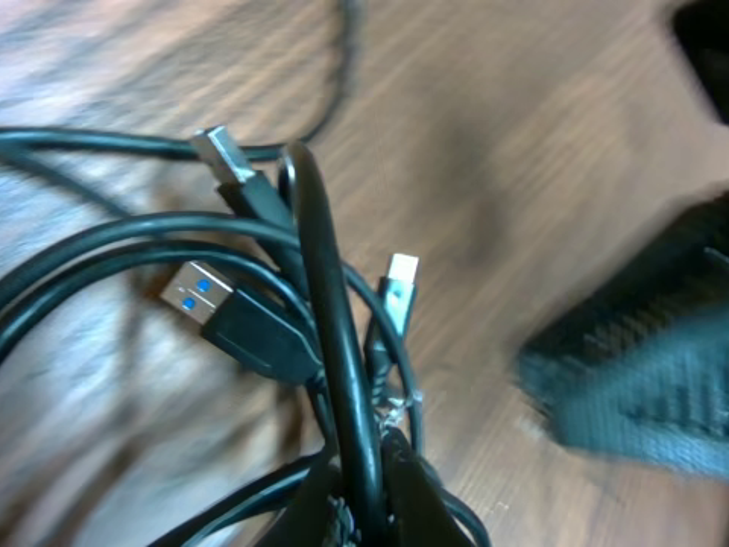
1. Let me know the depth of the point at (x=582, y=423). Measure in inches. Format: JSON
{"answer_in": 4.4}
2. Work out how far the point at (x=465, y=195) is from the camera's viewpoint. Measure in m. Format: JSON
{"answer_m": 0.207}
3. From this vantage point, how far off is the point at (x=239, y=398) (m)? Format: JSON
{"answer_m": 0.139}
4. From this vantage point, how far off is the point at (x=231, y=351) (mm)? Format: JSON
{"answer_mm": 127}
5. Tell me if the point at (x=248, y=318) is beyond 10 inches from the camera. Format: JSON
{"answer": false}
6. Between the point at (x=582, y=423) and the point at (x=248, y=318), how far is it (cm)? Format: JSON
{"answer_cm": 8.3}
